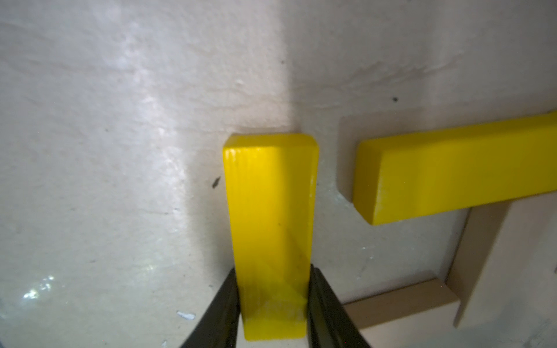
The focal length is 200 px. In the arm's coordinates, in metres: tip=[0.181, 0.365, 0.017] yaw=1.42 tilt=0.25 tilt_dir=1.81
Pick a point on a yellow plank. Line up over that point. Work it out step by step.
Yellow plank: at (275, 213)
Going straight down, the gripper lands at: (276, 284)
Offset right in the picture ~ -0.003 m
Offset up in the picture ~ 0.044 m
Picture right, in the arm's axes = (cos(yaw), sin(yaw)) = (cos(1.42), sin(1.42)) = (0.150, 0.989)
Picture up, in the arm's axes = (-sin(yaw), cos(yaw)) = (-0.989, 0.150)
Move = offset right * picture right + offset up * picture up = -0.003 * (0.150, 0.989) + 0.044 * (-0.989, 0.150) = (-0.044, 0.004) m
Goal = tip + move = (0.181, 0.365) + (-0.044, 0.004) = (0.137, 0.369) m
Length of the move = sqrt((-0.044)**2 + 0.004**2) = 0.044 m
Lined up already (within 0.02 m)? 0.044 >= 0.02, so no
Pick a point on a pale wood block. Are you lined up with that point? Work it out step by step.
Pale wood block: at (407, 314)
Going straight down, the gripper lands at: (276, 284)
Offset right in the picture ~ 0.072 m
Offset up in the picture ~ -0.026 m
Picture right, in the arm's axes = (cos(yaw), sin(yaw)) = (cos(1.42), sin(1.42)) = (0.150, 0.989)
Picture up, in the arm's axes = (-sin(yaw), cos(yaw)) = (-0.989, 0.150)
Move = offset right * picture right + offset up * picture up = 0.072 * (0.150, 0.989) + (-0.026) * (-0.989, 0.150) = (0.037, 0.067) m
Goal = tip + move = (0.181, 0.365) + (0.037, 0.067) = (0.218, 0.432) m
Length of the move = sqrt(0.037**2 + 0.067**2) = 0.077 m
Lined up (within 0.02 m)? 0.077 >= 0.02, so no
